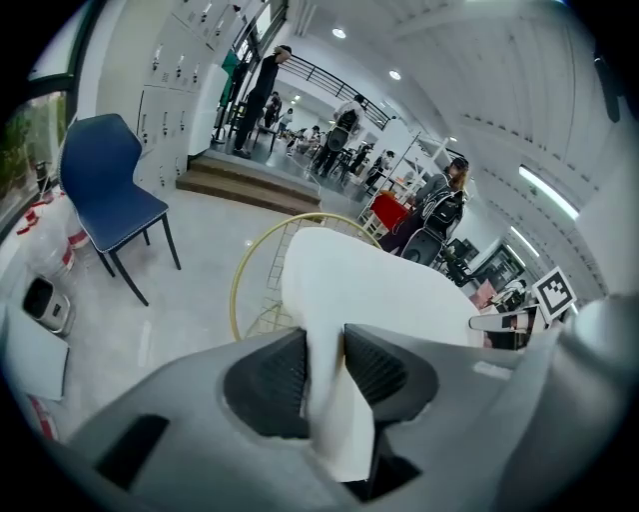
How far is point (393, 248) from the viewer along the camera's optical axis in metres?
1.43

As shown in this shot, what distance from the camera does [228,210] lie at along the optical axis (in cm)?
130.2

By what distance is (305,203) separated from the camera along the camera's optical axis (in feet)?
6.46

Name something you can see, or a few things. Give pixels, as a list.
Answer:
- cushion [369,291]

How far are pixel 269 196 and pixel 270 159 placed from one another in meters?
1.00

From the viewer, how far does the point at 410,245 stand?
121.3 cm

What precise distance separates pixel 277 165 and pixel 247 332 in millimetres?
2257

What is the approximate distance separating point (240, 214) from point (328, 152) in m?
2.27

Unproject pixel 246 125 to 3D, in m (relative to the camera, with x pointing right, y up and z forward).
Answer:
(-0.959, 1.631, 1.435)

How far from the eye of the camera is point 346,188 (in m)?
3.10

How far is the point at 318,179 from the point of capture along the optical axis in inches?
98.12

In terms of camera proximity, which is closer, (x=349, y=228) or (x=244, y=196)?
(x=244, y=196)

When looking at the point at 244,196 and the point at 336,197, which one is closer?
the point at 244,196

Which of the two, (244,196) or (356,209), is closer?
(244,196)

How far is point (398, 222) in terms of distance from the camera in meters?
1.36

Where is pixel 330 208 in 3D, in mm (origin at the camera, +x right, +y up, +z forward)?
(148, 794, 2515)

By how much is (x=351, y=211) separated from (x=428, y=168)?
4.846 ft

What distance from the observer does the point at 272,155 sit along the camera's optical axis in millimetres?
2367
